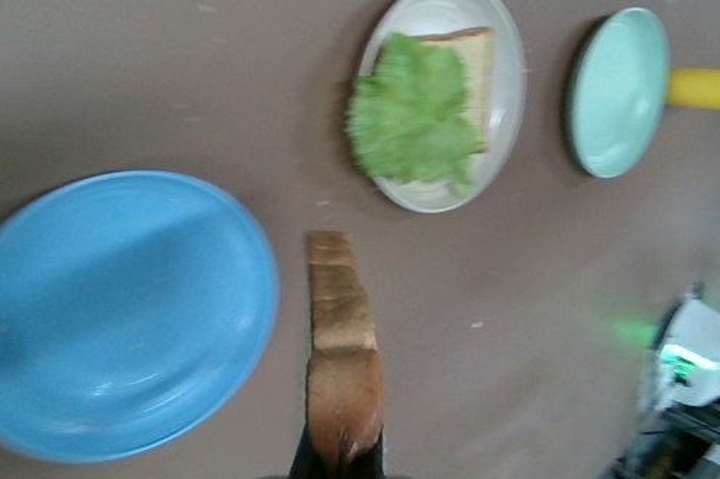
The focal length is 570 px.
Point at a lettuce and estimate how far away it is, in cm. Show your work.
Position in the image: (409, 130)
Opposite edges: (403, 182), (429, 46)
Size in pixels = sqrt((429 - 403)**2 + (182 - 46)**2) = 138 px
Real size ~ 11.0 cm
Distance = focal length * real size / size in pixels = 570 * 11.0 / 138 = 45.4 cm
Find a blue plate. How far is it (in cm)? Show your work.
Position in the image: (621, 75)
Opposite edges: (605, 178), (629, 8)
Size in pixels = sqrt((629 - 605)**2 + (178 - 8)**2) = 172 px
Real size ~ 19.9 cm
Distance = focal length * real size / size in pixels = 570 * 19.9 / 172 = 65.9 cm
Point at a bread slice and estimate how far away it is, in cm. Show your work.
Position in the image: (345, 374)
Opposite edges: (311, 355), (378, 355)
Size in pixels = 378 - 311 = 67 px
Real size ~ 1.6 cm
Distance = focal length * real size / size in pixels = 570 * 1.6 / 67 = 13.6 cm
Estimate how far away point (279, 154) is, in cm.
43.2
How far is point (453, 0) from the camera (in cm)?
49.4
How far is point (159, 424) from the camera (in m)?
0.41
